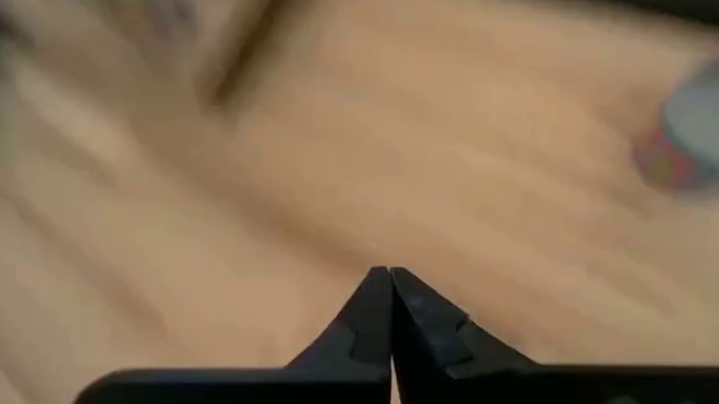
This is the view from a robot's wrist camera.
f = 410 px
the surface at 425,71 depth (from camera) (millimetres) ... 336
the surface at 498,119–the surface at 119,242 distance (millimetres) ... 350
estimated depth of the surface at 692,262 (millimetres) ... 255
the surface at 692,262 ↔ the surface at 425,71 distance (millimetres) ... 227
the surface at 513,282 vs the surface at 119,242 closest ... surface at 513,282
